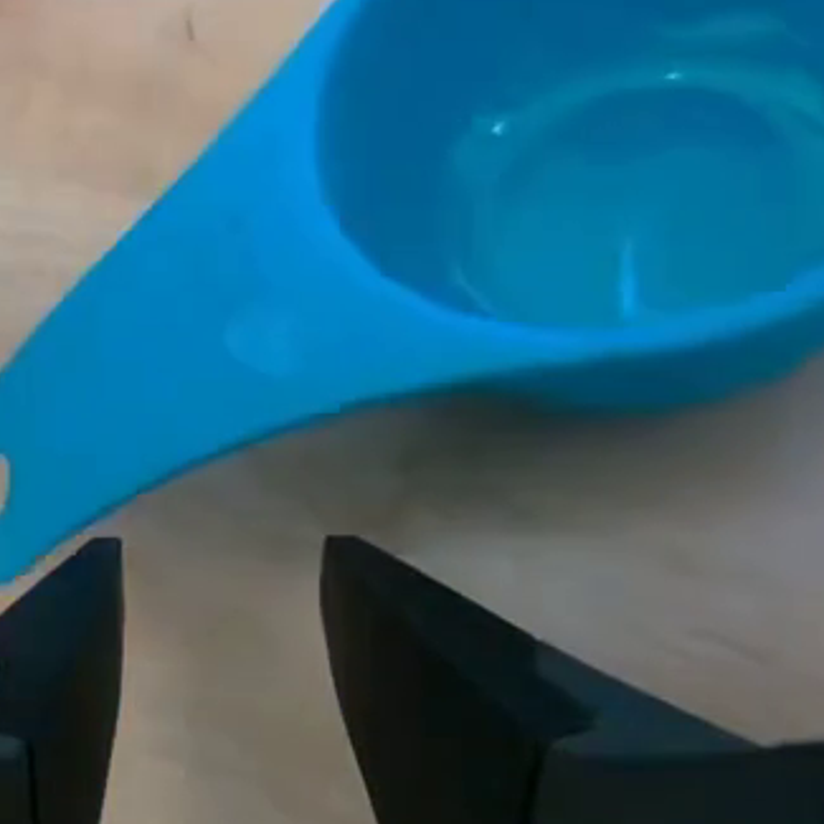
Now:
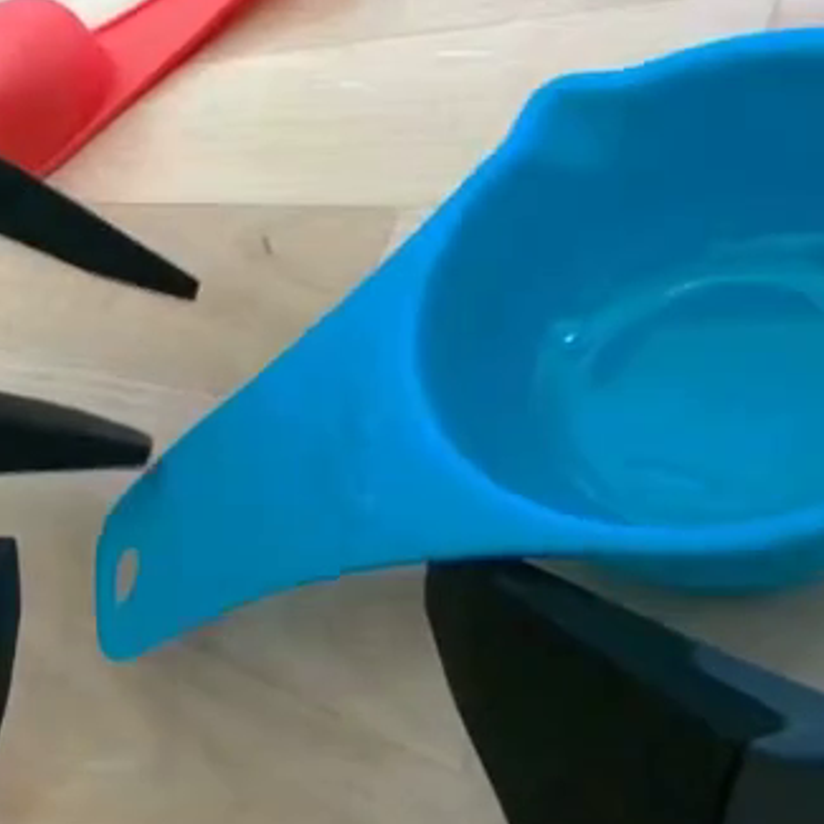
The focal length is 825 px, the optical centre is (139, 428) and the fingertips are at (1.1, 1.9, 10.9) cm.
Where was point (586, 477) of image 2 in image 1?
[508, 283]
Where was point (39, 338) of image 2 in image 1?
out of view
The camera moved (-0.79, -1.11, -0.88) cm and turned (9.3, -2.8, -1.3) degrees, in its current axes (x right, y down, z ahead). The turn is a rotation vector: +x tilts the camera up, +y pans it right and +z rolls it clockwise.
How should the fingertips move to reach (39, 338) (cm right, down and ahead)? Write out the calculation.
Same point in image 1: out of view, so can't triangulate
Depth ≈ 21.0 cm
Right of the camera = (x − centre x) × depth / focal length = (39 − 139) × 21.0 / 825 = -2.5 cm
Down from the camera = (y − centre y) × depth / focal length = (338 − 428) × 21.0 / 825 = -2.3 cm
From the fingertips = (right, down, depth) − fingertips = (-2.5, -2.3, 21.0) − (1.1, 1.9, 10.9) = (-3.6, -4.2, 10.1) cm
Between the fingers? no
